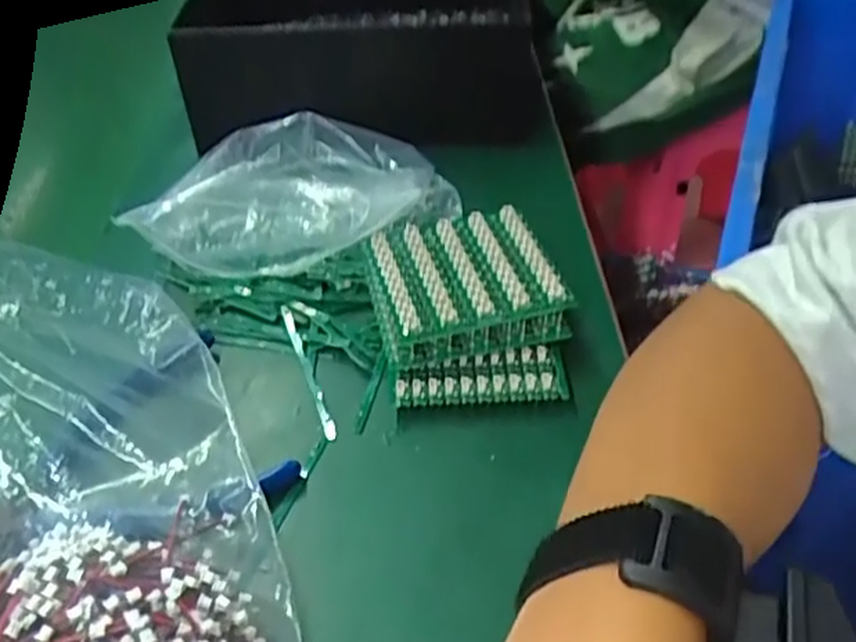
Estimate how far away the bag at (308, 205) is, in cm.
43.7
